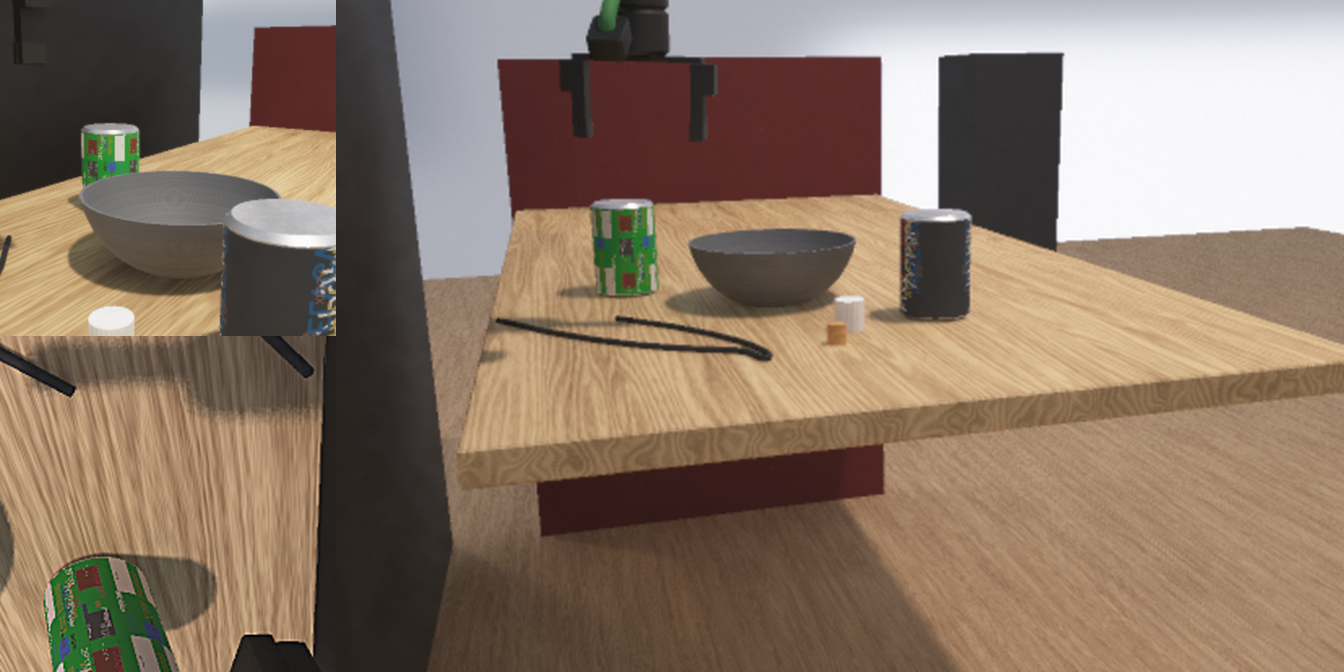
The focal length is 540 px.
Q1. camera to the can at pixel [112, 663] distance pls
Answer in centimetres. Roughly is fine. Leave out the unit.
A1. 29

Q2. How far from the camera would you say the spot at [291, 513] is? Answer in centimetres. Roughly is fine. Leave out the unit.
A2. 39

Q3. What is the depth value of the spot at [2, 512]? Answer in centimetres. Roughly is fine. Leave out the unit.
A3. 32

